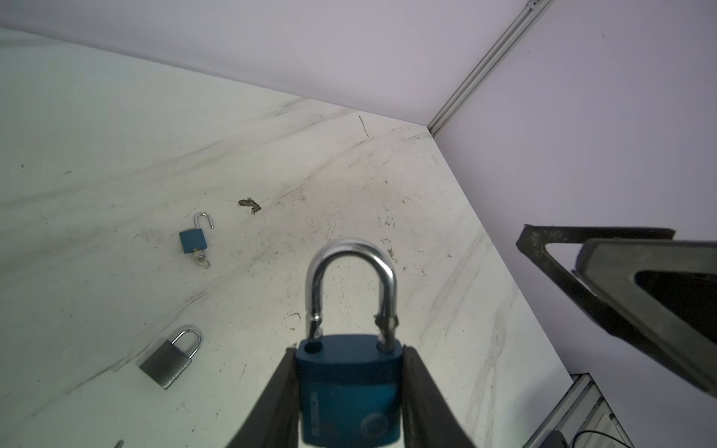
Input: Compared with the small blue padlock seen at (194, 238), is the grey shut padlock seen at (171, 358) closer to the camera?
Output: yes
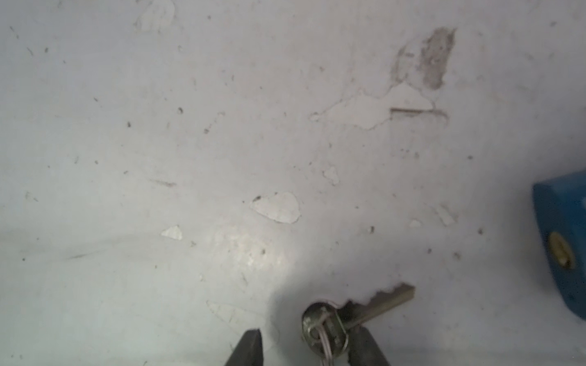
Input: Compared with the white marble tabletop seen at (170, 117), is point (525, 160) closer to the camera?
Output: yes
